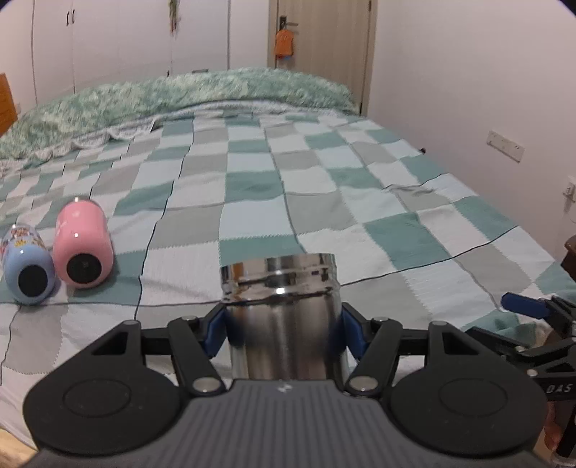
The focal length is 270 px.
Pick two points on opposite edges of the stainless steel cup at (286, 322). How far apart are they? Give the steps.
Actual size ≈ 5.3 cm
Endpoints: (226, 328), (341, 317)
Size in the image = √((341 - 226)² + (328 - 317)²) = 116 px
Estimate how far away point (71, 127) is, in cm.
72.9
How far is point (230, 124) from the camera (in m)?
0.749
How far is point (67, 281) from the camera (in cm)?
23.5
